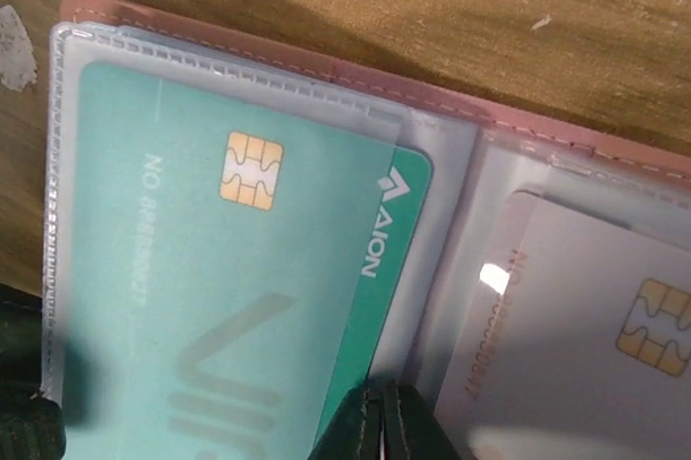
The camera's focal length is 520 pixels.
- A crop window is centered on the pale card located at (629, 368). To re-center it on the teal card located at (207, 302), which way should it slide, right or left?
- left
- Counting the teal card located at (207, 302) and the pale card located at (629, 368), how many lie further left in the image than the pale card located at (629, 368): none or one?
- one
